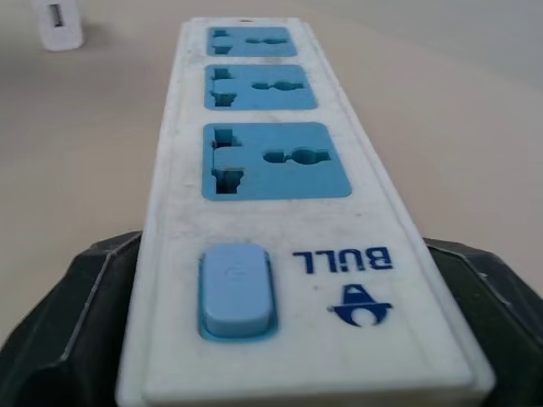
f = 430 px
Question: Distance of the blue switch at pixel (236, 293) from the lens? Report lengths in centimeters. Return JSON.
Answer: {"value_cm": 6.5}

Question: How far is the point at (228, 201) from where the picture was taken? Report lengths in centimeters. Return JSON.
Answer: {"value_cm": 8.4}

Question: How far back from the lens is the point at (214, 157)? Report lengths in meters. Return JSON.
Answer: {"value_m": 0.096}

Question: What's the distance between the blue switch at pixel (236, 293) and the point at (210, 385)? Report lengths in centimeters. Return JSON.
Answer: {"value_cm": 1.3}

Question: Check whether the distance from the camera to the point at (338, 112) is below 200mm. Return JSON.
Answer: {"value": true}

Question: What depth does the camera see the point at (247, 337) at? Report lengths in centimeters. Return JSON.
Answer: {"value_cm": 6.4}

